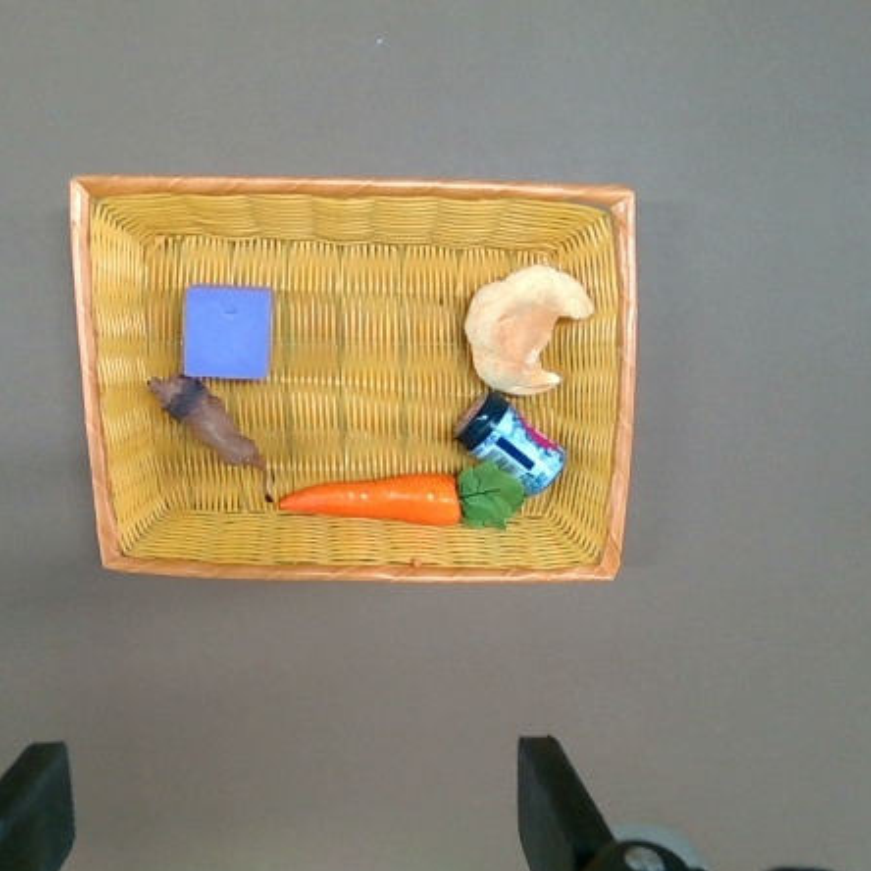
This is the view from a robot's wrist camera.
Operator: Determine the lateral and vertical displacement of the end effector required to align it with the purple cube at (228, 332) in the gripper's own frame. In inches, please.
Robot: Left by 2.7 inches / up by 4.6 inches
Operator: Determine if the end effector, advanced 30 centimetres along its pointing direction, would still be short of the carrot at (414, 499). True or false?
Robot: True
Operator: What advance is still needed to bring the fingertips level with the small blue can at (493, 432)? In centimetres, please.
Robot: 41.1 centimetres
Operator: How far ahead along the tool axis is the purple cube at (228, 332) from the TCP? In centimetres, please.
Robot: 39.0 centimetres
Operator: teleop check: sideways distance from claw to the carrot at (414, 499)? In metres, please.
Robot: Right by 0.067 metres
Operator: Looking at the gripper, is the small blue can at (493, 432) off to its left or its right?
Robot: Right
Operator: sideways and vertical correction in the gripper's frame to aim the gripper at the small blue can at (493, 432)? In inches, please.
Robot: Right by 4.9 inches / up by 1.7 inches
